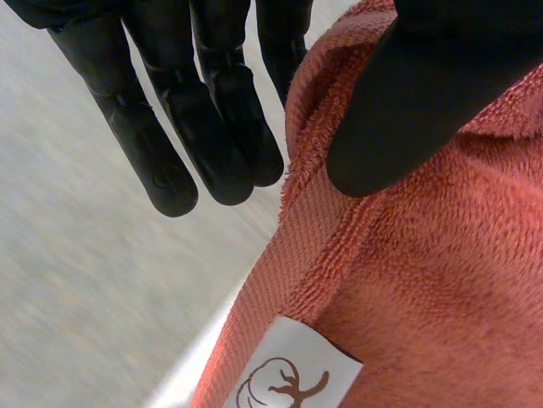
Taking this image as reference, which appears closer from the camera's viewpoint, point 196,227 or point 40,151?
point 40,151

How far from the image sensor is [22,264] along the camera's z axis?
500 millimetres

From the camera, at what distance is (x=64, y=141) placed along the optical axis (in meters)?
0.527

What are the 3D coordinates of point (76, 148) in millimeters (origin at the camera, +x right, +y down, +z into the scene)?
(-288, -82, 534)

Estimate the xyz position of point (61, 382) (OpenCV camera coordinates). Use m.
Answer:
(-0.301, 0.256, 0.515)

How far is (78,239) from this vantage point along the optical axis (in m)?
0.531

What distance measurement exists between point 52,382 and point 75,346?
0.055m

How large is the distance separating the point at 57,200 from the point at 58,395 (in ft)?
0.914

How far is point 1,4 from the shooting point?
500 mm

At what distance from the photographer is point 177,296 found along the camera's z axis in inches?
23.16

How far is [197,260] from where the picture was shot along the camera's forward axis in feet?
1.982

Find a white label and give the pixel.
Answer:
(283, 383)

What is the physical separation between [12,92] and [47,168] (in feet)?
0.372

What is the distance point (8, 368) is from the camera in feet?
1.607

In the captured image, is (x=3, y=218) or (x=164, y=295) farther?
(x=164, y=295)

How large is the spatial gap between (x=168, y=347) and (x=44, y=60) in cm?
46.8

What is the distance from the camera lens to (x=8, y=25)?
502 mm
